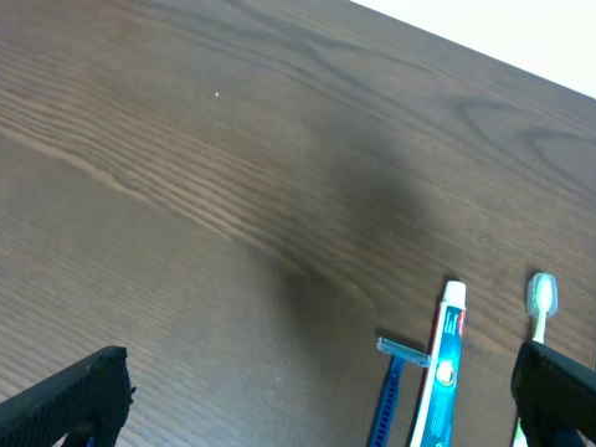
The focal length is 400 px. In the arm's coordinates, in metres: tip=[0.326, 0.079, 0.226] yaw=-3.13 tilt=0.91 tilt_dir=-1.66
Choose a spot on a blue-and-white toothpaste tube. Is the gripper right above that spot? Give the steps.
Blue-and-white toothpaste tube: at (432, 427)
Going straight down, the gripper lands at: (272, 400)
Error right in the image ≈ 0.121 m
Error up in the image ≈ -0.018 m
Image right, in the arm's axes = (cos(yaw), sin(yaw)) = (cos(-3.13), sin(-3.13)) = (-1.000, -0.012)
Image up, in the arm's axes = (-sin(yaw), cos(yaw)) = (0.012, -1.000)
Move = error right × image right + error up × image up = 0.121 × (-1.000, -0.012) + (-0.018) × (0.012, -1.000) = (-0.121, 0.017) m
Target = tip + move = (0.326, 0.079) + (-0.121, 0.017) = (0.205, 0.096) m
Distance to move = √((-0.121)² + 0.017²) = 0.122 m
Lined up (within 0.02 m)? 0.122 ≥ 0.02, so no
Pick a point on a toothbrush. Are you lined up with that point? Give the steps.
Toothbrush: at (543, 291)
Going straight down, the gripper lands at: (272, 400)
Error right in the image ≈ 0.228 m
Error up in the image ≈ 0.087 m
Image right, in the arm's axes = (cos(yaw), sin(yaw)) = (cos(-3.13), sin(-3.13)) = (-1.000, -0.012)
Image up, in the arm's axes = (-sin(yaw), cos(yaw)) = (0.012, -1.000)
Move = error right × image right + error up × image up = 0.228 × (-1.000, -0.012) + 0.087 × (0.012, -1.000) = (-0.227, -0.090) m
Target = tip + move = (0.326, 0.079) + (-0.227, -0.090) = (0.099, -0.011) m
Distance to move = √((-0.227)² + (-0.090)²) = 0.244 m
Lined up (within 0.02 m)? 0.244 ≥ 0.02, so no
